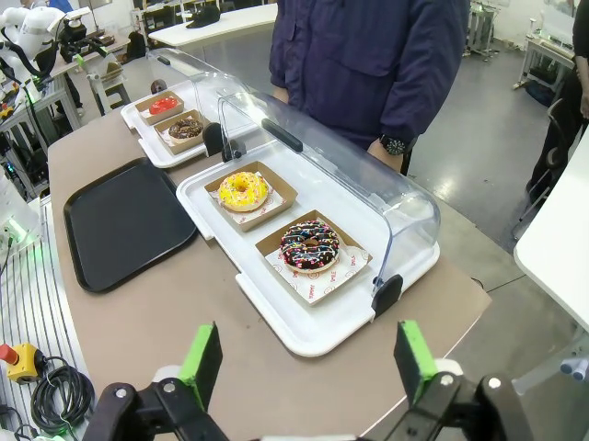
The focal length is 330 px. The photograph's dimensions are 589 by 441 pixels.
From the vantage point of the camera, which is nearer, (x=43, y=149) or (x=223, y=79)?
(x=223, y=79)

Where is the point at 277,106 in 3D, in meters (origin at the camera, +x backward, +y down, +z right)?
(-0.524, -0.201, -0.029)

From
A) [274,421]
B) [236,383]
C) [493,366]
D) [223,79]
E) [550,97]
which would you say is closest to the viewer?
[274,421]

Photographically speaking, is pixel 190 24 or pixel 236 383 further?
pixel 190 24

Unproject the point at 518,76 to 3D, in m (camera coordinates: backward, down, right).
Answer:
(-3.516, -2.097, 3.105)

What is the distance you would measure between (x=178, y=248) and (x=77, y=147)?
2.007ft

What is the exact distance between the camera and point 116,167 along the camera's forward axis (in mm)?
760

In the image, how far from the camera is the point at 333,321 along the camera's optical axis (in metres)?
0.465

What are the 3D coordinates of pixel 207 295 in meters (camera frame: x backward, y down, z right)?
(-0.511, 0.109, -0.140)

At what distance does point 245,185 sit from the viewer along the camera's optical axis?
63.4cm

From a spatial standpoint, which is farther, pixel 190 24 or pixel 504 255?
pixel 190 24

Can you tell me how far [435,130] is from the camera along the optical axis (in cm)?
247.9

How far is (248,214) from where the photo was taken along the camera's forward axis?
0.614 m

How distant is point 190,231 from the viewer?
1.974 ft

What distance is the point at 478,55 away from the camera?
13.091ft

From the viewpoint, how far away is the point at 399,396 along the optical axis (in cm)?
39.2

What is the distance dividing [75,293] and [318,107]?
66.1 centimetres

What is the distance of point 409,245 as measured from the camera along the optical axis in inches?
16.24

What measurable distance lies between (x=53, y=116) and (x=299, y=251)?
290.4 centimetres

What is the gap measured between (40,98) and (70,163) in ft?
4.457

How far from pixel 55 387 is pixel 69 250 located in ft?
0.974

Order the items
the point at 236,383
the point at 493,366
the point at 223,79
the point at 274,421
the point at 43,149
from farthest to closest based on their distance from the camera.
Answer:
1. the point at 43,149
2. the point at 493,366
3. the point at 223,79
4. the point at 236,383
5. the point at 274,421

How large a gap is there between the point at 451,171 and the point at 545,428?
5.700 ft
